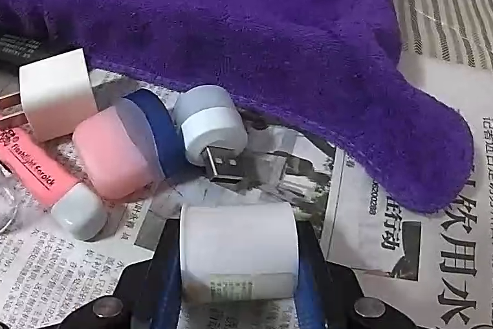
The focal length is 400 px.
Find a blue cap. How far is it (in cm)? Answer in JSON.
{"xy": [160, 136], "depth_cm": 13.2}
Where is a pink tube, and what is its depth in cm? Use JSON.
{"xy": [30, 162], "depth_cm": 13.2}
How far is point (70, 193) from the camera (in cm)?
12.4
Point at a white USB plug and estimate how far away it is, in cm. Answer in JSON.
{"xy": [211, 124], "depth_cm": 13.1}
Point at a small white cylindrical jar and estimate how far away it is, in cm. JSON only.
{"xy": [239, 250], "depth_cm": 9.8}
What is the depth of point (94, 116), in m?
0.139
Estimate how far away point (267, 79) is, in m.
0.148
